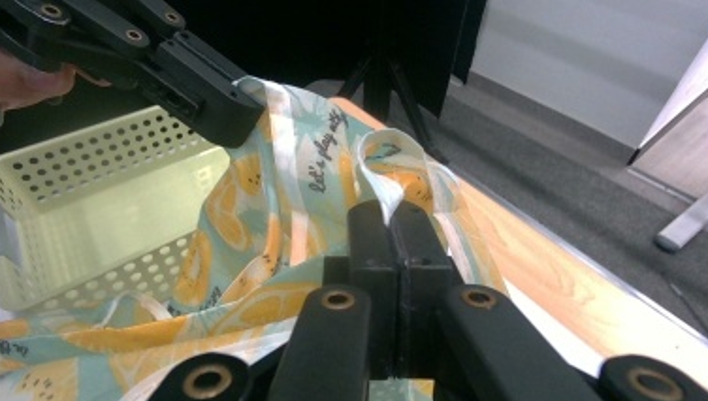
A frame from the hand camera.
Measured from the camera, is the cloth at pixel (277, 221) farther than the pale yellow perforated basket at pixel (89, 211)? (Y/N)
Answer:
N
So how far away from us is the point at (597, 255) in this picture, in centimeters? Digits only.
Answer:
122.4
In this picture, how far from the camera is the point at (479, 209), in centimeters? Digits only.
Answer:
50.0
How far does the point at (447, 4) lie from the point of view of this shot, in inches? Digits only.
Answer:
47.8
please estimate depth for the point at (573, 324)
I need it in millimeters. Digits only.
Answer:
397
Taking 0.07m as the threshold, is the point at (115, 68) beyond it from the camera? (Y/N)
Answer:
Y
